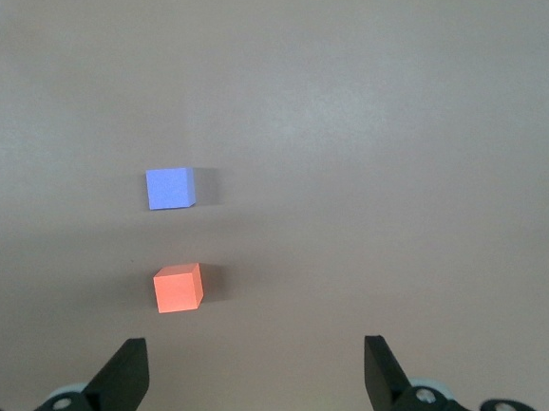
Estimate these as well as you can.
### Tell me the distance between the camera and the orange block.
0.581 meters

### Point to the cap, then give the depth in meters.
No cap in this image

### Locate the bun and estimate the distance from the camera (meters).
Not visible

